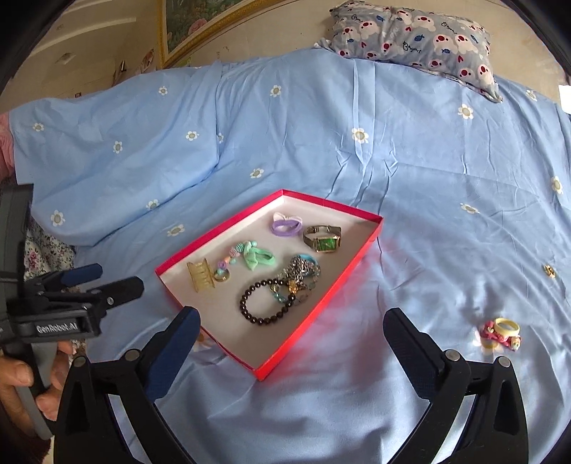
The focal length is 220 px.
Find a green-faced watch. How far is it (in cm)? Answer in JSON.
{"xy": [326, 243], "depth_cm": 30.0}
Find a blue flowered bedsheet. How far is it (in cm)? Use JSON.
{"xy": [134, 168], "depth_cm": 55.8}
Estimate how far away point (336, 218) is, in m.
0.374
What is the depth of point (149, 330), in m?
0.185
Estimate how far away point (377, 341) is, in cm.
17.9
